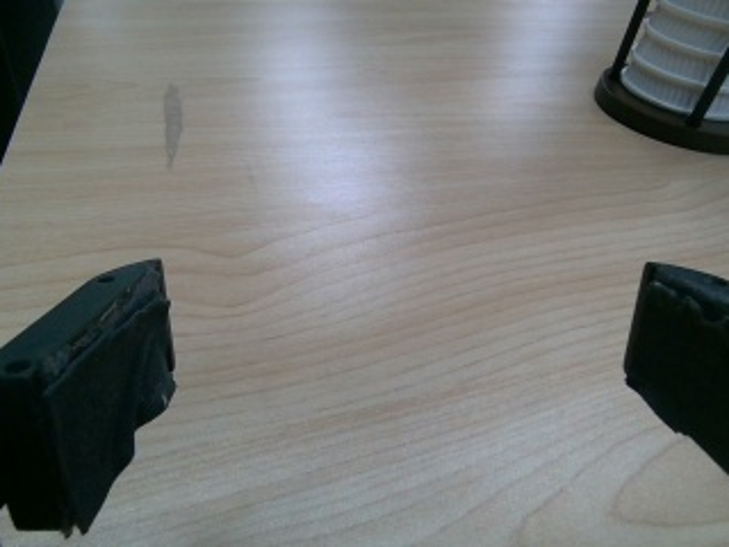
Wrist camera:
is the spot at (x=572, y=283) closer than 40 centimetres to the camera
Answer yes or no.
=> yes
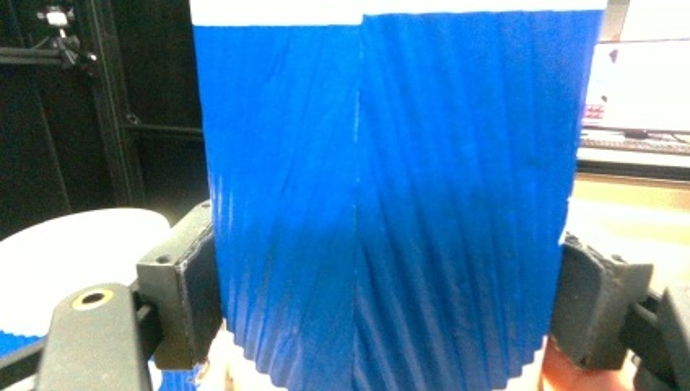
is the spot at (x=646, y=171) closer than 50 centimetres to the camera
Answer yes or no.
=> no
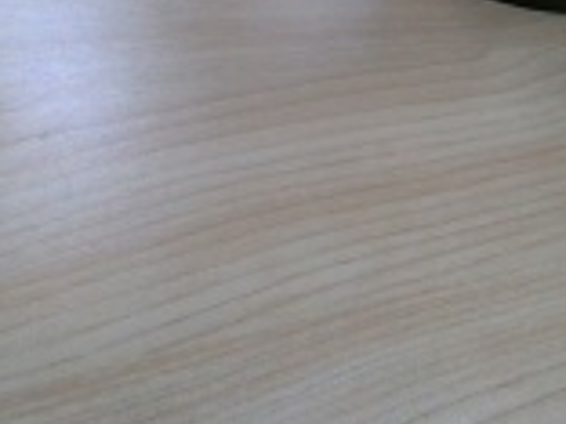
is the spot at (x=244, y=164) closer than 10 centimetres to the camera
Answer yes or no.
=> no
